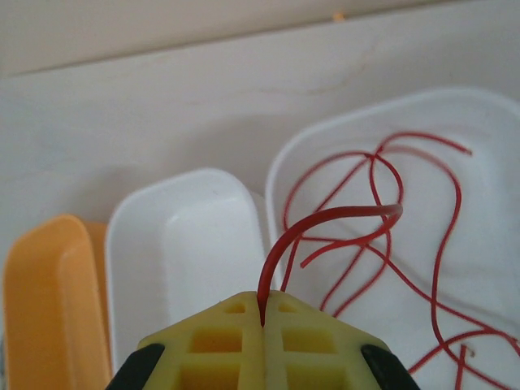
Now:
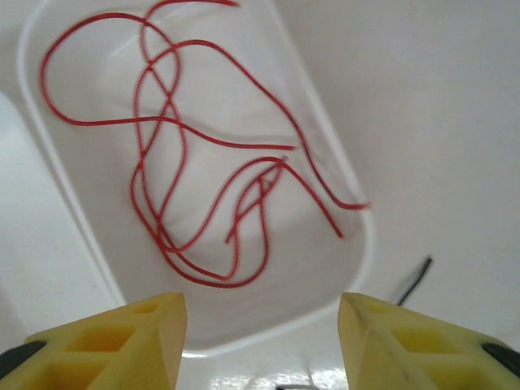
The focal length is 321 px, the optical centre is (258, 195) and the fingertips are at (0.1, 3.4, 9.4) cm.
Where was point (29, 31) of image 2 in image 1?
[285, 160]
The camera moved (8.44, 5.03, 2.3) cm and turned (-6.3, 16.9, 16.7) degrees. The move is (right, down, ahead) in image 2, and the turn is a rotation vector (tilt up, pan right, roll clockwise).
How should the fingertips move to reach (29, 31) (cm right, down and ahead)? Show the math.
Match in image 1: (285, 160)
Lens distortion: small
Corrected for the turn = (285, 160) rotated by (6.3, -16.9, -16.7) degrees = (173, 130)
Shift in x = 173 - 29 = 144 px
Pixels from centre = 173 - 258 = -85 px
Depth = (focal length * move right - pixels from centre * move ahead) / shift = (321 * 8.44 - (-85) * 2.3) / 144 = (2709.24 - (-195.5)) / 144 = 2904.74 / 144 = 20.2 cm
Right of the camera ~ -14.6 cm
Down from the camera ~ -10.5 cm
From the fingertips = (right, down, depth) - fingertips = (-14.6, -10.5, 20.2) - (0.1, 3.4, 9.4) = (-14.7, -13.9, 10.8) cm
Between the fingers? no
